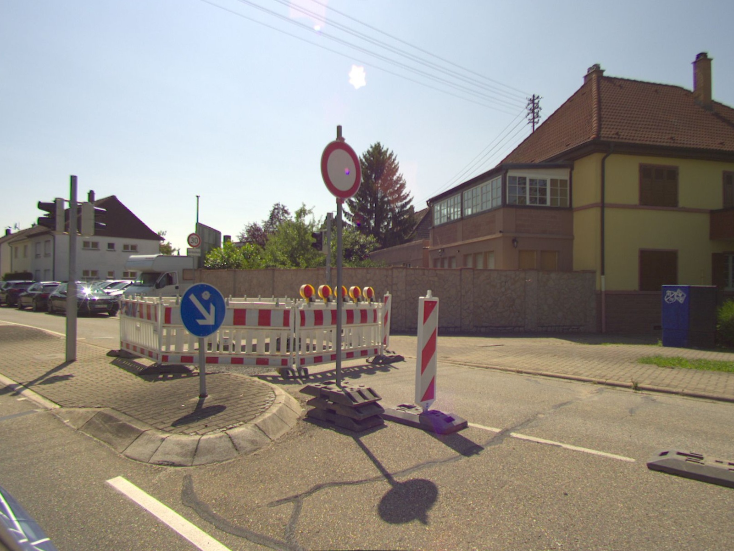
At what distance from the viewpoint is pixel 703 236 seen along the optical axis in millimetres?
17564

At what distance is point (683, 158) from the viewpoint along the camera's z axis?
57.0ft

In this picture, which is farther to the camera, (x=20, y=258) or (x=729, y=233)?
(x=20, y=258)

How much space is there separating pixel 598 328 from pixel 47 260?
163 ft

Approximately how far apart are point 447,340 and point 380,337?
14.4ft

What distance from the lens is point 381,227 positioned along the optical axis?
159 ft

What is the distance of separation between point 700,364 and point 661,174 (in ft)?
37.9

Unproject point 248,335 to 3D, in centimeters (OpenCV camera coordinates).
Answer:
(-184, 91, 711)

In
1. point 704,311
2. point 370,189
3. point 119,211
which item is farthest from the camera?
point 119,211

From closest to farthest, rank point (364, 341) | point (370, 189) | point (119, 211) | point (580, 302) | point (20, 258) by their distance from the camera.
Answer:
point (364, 341), point (580, 302), point (370, 189), point (119, 211), point (20, 258)

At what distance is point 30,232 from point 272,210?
1540 inches

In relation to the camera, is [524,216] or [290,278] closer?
[290,278]

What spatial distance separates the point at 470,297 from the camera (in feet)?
50.0

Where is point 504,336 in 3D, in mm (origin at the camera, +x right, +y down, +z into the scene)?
(4386, 1879, 14550)

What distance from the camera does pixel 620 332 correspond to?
16550 mm

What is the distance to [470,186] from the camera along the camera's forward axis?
776 inches

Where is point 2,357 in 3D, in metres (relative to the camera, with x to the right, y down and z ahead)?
(-6.90, 1.50, 8.65)

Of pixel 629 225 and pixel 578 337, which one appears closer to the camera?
pixel 578 337

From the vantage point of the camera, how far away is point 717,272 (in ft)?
58.0

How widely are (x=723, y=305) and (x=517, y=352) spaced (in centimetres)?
595

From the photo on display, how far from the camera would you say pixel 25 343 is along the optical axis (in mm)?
10618

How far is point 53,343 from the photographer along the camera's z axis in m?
10.4

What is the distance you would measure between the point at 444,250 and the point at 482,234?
12.5 feet
